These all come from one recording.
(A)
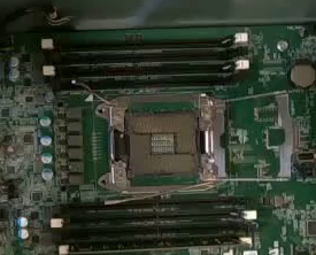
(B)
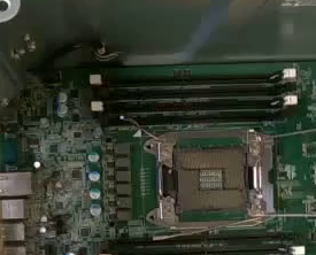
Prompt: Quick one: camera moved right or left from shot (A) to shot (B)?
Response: left

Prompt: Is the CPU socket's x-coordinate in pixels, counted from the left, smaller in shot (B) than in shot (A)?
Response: no

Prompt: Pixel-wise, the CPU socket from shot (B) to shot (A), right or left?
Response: left

